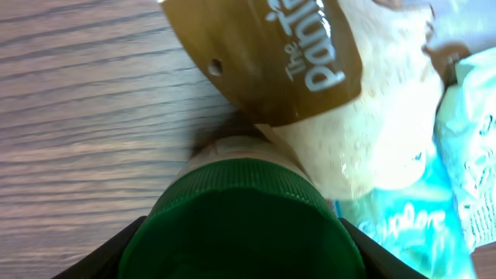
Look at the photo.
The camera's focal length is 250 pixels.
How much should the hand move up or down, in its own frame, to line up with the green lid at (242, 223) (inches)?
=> up by 1.0
